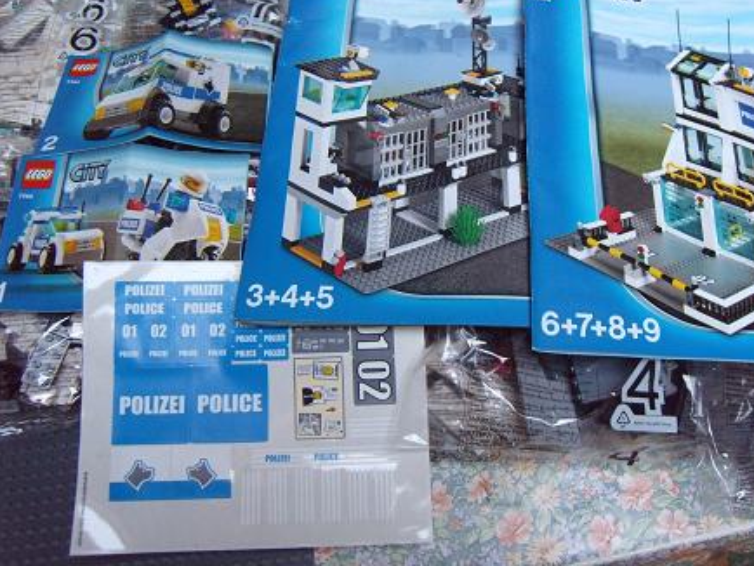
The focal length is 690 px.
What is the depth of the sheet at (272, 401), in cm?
41.2
